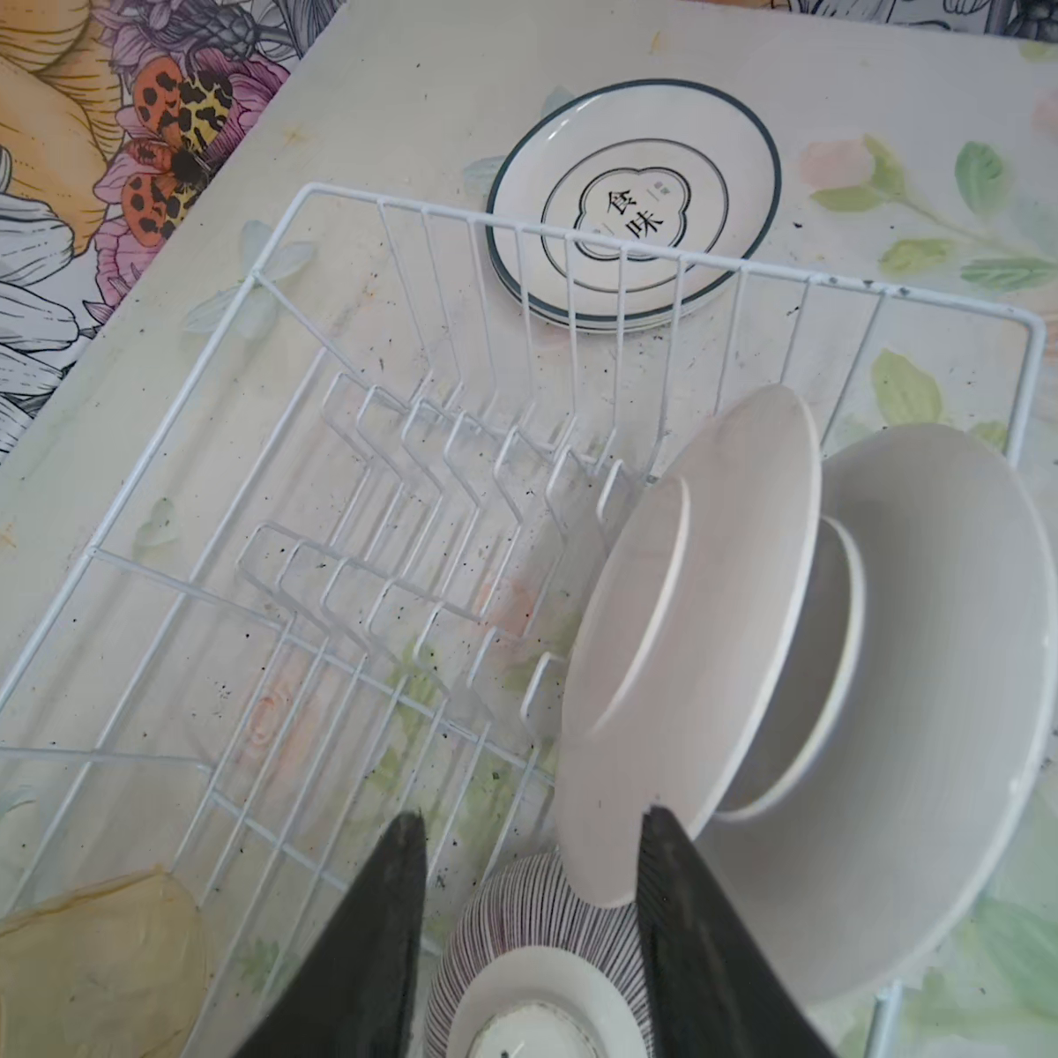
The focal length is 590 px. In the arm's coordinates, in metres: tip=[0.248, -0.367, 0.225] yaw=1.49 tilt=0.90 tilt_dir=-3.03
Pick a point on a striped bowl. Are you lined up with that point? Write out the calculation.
Striped bowl: pixel (533, 915)
Where the gripper would land if lowered straight down: (600, 821)
Error right in the image ≈ -0.034 m
Error up in the image ≈ -0.033 m
Image right, in the arm's axes = (cos(yaw), sin(yaw)) = (cos(1.49), sin(1.49)) = (0.081, 0.997)
Image up, in the arm's axes = (-sin(yaw), cos(yaw)) = (-0.997, 0.081)
Move = error right × image right + error up × image up = -0.034 × (0.081, 0.997) + (-0.033) × (-0.997, 0.081) = (0.030, -0.037) m
Goal = tip + move = (0.248, -0.367) + (0.030, -0.037) = (0.278, -0.404) m
Distance to move = √(0.030² + (-0.037)²) = 0.048 m
Lined up (within 0.02 m)? 0.048 ≥ 0.02, so no
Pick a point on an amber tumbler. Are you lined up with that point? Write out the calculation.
Amber tumbler: pixel (57, 971)
Where the gripper would land if lowered straight down: (600, 821)
Error right in the image ≈ -0.216 m
Error up in the image ≈ -0.051 m
Image right, in the arm's axes = (cos(yaw), sin(yaw)) = (cos(1.49), sin(1.49)) = (0.081, 0.997)
Image up, in the arm's axes = (-sin(yaw), cos(yaw)) = (-0.997, 0.081)
Move = error right × image right + error up × image up = -0.216 × (0.081, 0.997) + (-0.051) × (-0.997, 0.081) = (0.033, -0.219) m
Goal = tip + move = (0.248, -0.367) + (0.033, -0.219) = (0.281, -0.586) m
Distance to move = √(0.033² + (-0.219)²) = 0.221 m
Lined up (within 0.02 m)? 0.221 ≥ 0.02, so no
